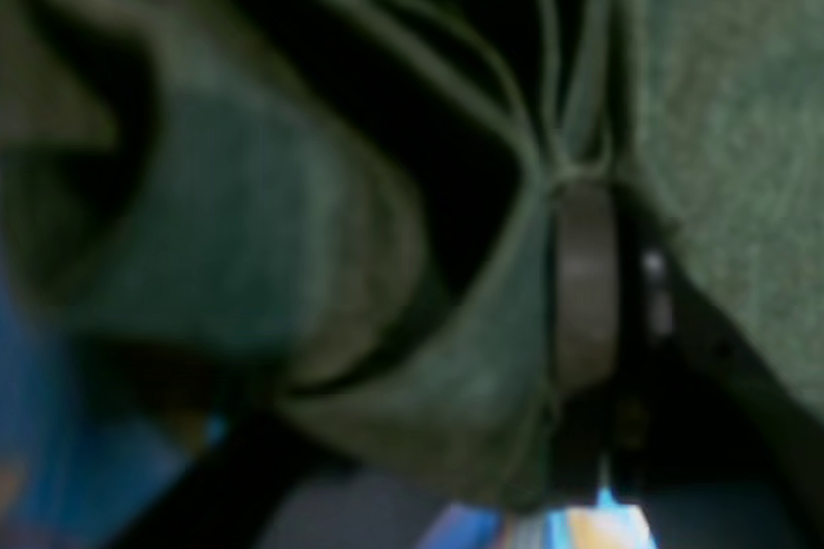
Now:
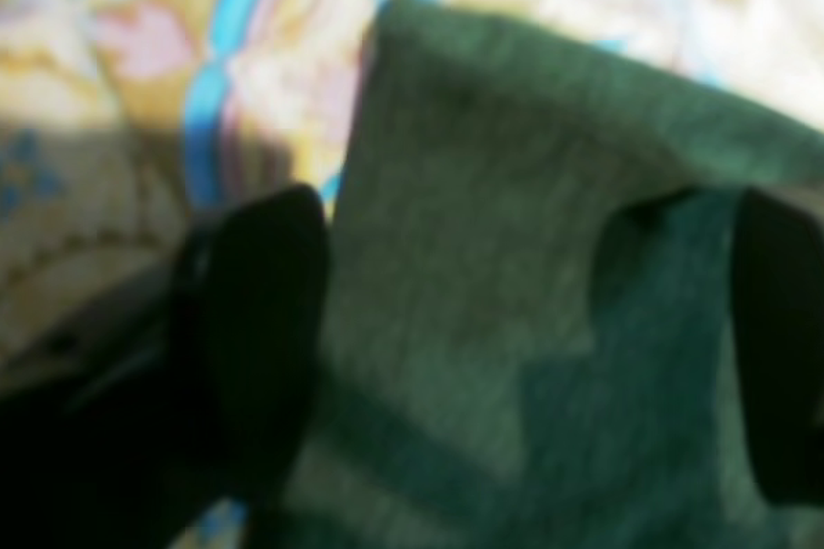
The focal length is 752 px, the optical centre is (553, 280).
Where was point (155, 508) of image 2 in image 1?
on the gripper
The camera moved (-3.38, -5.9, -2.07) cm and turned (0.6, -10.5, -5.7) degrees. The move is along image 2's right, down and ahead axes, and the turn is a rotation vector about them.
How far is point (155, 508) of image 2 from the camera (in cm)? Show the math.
Match in image 1: it moves with the camera, so can't triangulate
Depth ≈ 7.8 cm
